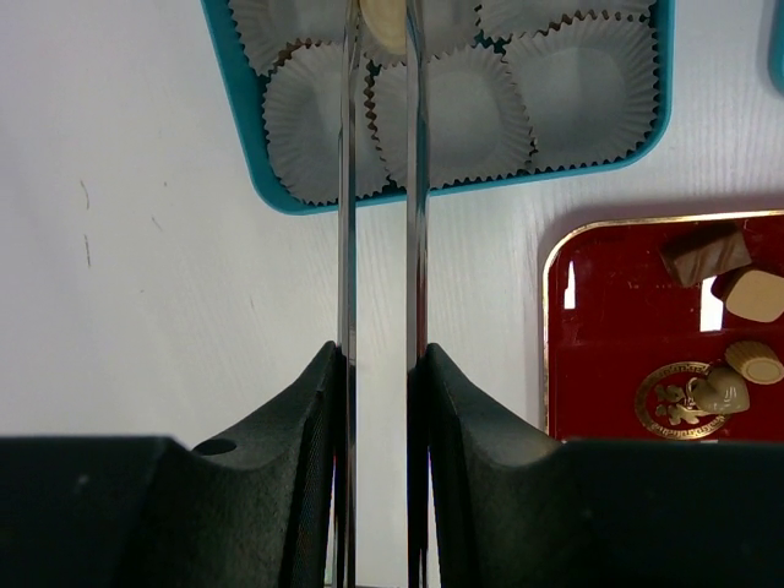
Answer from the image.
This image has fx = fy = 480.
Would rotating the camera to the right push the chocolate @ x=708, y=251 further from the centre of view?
no
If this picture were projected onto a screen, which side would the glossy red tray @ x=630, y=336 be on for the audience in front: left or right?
right
